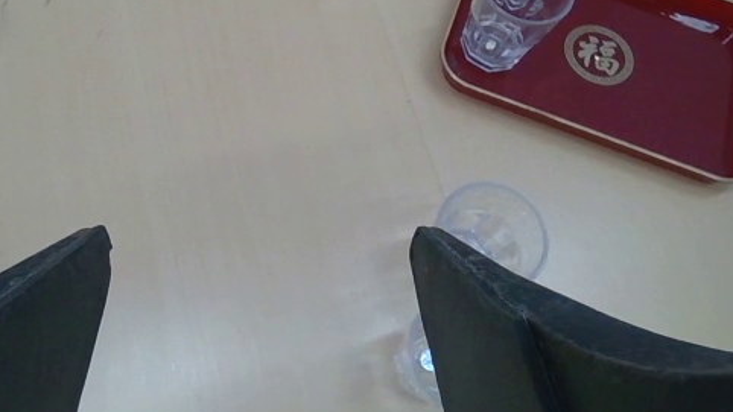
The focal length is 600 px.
**Camera distance of the red tray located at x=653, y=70?**
around 46.4 centimeters

**Camera distance of the gold emblem?**
around 46.7 centimeters

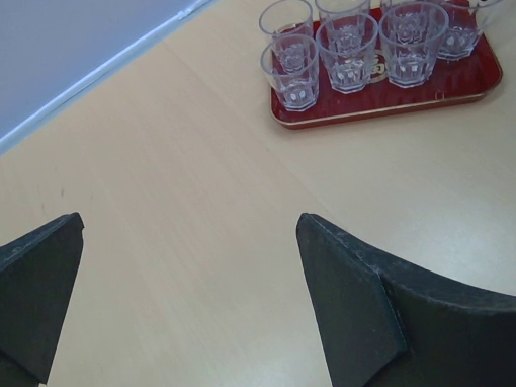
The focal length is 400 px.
**Camera distance of the red tray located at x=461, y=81?**
around 42.3 centimeters

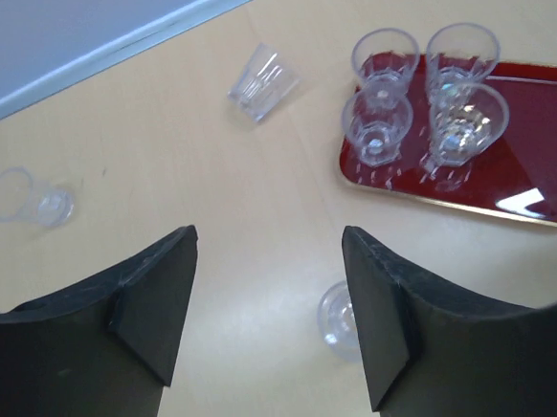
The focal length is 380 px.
**Camera distance of the red tray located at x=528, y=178?**
around 36.8 centimeters

